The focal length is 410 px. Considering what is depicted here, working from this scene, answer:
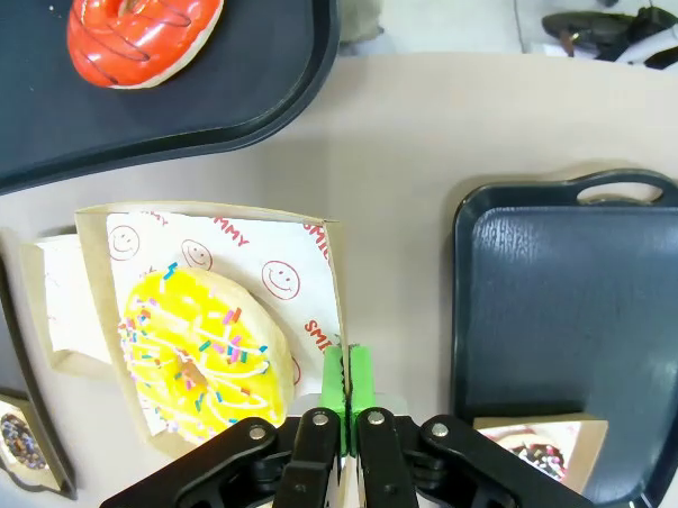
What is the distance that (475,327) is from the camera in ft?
1.01

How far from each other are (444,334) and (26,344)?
0.47m

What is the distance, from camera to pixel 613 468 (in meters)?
0.33

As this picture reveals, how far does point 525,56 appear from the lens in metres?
0.26

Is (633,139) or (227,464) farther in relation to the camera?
(633,139)

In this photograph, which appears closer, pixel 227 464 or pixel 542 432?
pixel 227 464

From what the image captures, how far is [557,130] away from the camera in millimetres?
271

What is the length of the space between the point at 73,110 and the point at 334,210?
8.06 inches

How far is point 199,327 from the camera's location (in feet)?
0.49

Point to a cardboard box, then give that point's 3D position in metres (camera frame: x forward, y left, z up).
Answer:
(318,264), at (0.147, 0.007, -0.004)

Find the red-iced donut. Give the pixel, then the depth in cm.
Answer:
[144,25], 16.5 cm

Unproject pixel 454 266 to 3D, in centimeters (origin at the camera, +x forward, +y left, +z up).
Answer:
(27.7, -8.1, -0.9)

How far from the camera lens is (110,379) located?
0.37 metres

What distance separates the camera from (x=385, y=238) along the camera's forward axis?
0.31m

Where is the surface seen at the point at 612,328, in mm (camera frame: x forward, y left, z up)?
(294, -236, -64)

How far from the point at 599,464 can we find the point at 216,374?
40.5 cm

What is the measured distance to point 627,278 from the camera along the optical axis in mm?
284

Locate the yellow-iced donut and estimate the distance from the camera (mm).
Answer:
[199, 359], 152 mm

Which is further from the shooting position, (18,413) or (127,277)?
(18,413)

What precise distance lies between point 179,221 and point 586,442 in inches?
14.06
